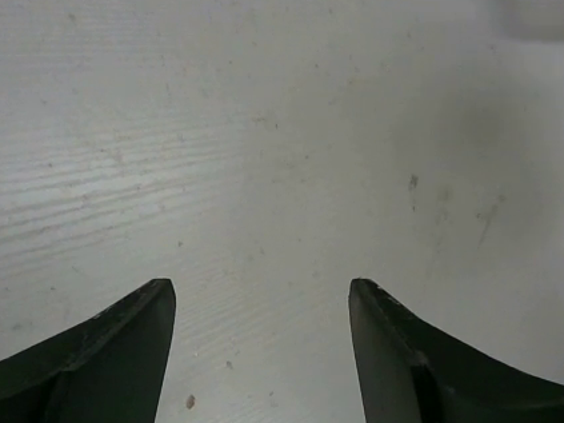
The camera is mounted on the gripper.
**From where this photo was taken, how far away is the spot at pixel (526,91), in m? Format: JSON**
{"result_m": 0.453}

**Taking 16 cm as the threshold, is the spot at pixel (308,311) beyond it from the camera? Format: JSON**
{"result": true}

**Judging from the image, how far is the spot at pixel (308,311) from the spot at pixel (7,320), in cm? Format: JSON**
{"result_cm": 14.3}

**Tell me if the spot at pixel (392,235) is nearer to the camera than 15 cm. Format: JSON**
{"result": false}

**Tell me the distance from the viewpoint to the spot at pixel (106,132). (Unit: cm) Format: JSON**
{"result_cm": 22.8}

